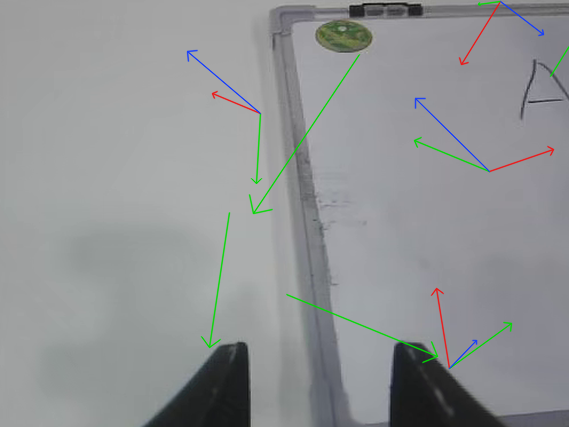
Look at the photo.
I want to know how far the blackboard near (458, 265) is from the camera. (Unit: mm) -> 379
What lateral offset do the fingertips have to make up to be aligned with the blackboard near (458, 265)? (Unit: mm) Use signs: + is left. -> -96
